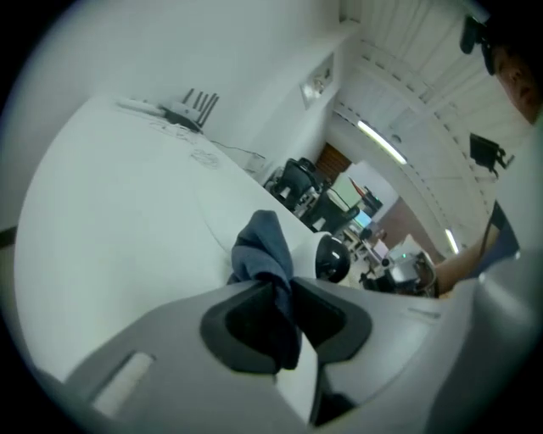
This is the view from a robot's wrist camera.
1. Which is more close to camera, pixel x=350, y=144 or the cloth at pixel x=265, y=247?
The cloth at pixel x=265, y=247
2. Which is more close to camera, pixel x=339, y=304 or pixel x=249, y=176?
Pixel x=339, y=304
3. Which is more close to camera, pixel x=215, y=125 or pixel x=276, y=194?
Pixel x=215, y=125
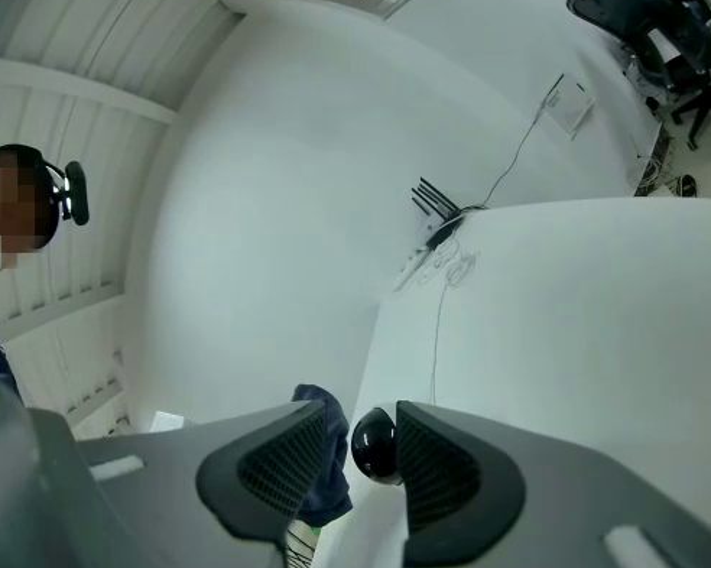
4. Which is more close to camera, pixel x=506, y=145 or pixel x=218, y=224?
Pixel x=506, y=145
5. Which is more close to camera, pixel x=348, y=299 or pixel x=268, y=354?
Pixel x=348, y=299
